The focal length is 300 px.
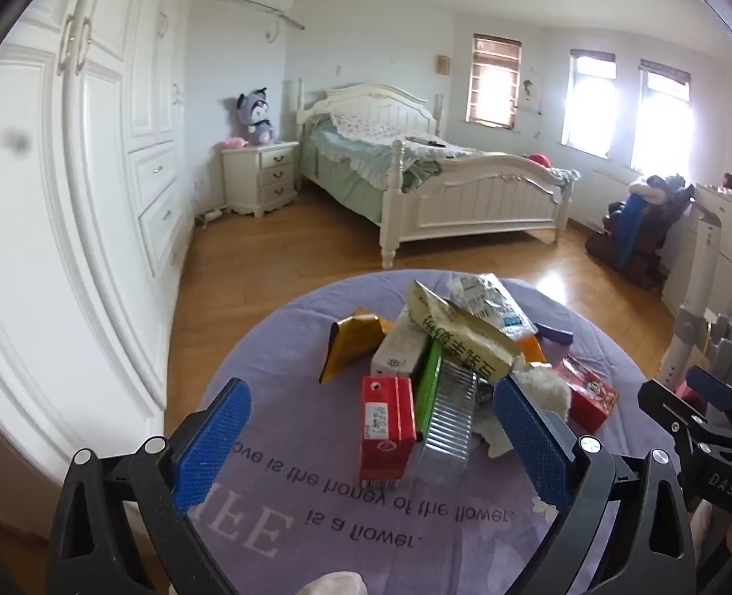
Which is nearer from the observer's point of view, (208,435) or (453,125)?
(208,435)

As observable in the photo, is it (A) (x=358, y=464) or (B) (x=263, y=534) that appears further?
(A) (x=358, y=464)

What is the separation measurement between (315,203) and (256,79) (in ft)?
4.63

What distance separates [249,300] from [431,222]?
107.1cm

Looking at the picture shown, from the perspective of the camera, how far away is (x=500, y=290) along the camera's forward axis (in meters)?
0.33

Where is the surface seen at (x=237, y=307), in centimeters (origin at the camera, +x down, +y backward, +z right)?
(4.5, -131.1, -60.0)

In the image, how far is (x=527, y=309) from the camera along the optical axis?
410mm

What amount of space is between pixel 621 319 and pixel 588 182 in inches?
81.46

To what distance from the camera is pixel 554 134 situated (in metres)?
2.74

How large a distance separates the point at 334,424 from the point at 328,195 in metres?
2.84

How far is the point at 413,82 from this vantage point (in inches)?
116.07

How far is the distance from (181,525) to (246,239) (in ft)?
6.96

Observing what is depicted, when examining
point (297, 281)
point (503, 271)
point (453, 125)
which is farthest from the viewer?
point (453, 125)

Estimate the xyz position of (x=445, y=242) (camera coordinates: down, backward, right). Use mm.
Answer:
(-379, -1990, 546)

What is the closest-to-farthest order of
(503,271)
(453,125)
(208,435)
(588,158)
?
1. (208,435)
2. (503,271)
3. (588,158)
4. (453,125)

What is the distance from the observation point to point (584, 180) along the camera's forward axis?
2540 mm

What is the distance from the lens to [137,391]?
0.58m

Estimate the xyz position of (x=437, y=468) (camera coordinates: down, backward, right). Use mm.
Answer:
(137, -207, 57)

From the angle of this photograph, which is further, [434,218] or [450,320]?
[434,218]

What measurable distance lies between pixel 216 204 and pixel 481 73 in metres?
3.59

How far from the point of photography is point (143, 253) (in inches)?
31.79

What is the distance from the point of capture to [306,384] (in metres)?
0.29

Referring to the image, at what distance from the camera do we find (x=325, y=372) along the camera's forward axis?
28.8 centimetres
